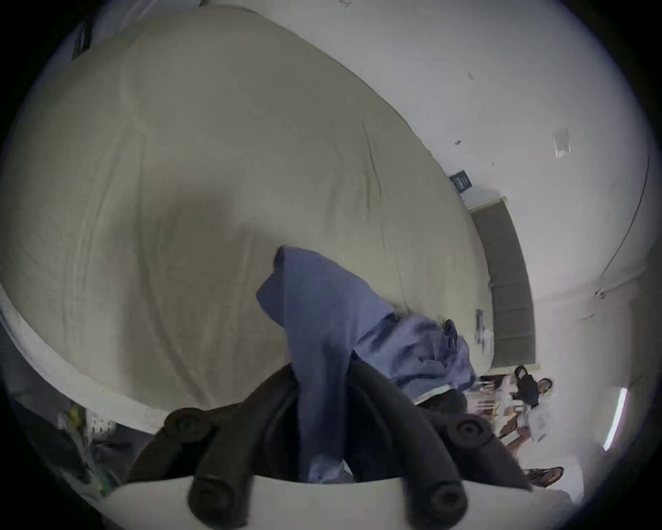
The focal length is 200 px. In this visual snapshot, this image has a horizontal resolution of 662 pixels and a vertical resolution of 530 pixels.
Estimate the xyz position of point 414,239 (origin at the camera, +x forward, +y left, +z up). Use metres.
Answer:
(0.429, -0.193, 0.061)

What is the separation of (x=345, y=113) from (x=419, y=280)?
44.3cm

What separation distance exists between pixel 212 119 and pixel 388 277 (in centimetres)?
36.9

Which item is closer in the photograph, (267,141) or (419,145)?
(267,141)

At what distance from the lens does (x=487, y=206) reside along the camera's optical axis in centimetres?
112.1

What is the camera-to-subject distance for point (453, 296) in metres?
0.544

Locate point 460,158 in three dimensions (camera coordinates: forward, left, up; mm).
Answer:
(936, -811, 678)

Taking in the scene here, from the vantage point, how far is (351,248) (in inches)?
11.29

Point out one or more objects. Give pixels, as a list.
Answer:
- blue cloth (318, 376)

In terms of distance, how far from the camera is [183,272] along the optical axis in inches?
5.65

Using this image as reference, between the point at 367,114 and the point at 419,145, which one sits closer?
the point at 367,114

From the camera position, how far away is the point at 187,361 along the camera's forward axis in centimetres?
12.7

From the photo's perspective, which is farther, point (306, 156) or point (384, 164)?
point (384, 164)

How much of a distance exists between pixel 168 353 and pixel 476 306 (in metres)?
1.031

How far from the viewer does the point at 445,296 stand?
0.495 meters

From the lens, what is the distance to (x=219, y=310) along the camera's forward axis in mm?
158

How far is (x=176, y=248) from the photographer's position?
0.143 metres

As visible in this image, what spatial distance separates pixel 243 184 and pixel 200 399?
0.228 m
